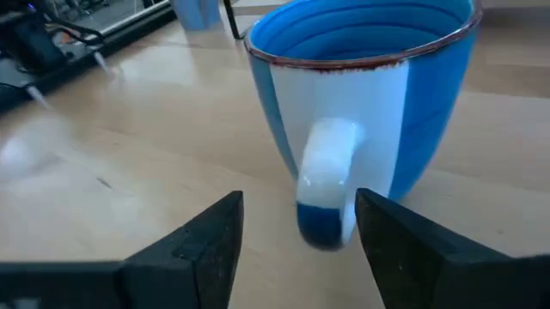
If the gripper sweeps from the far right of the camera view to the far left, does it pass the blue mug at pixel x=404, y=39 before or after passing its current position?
before

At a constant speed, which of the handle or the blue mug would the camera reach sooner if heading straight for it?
the handle

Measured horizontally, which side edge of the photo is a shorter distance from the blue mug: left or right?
right

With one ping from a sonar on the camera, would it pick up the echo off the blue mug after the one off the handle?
yes

